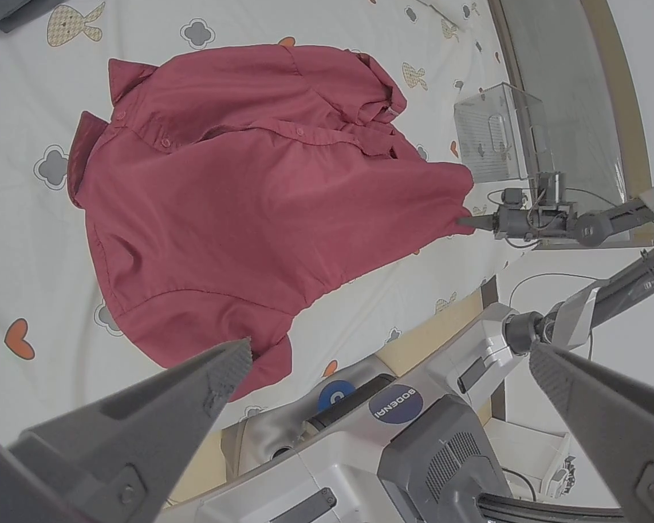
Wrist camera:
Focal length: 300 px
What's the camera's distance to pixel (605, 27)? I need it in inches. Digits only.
19.5
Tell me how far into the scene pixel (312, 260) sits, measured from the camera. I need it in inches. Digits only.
17.0
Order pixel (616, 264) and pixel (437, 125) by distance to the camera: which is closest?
pixel (437, 125)
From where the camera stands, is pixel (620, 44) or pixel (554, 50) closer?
pixel (620, 44)
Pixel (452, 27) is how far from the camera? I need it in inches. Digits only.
24.2
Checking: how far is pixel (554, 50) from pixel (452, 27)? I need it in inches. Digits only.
17.9
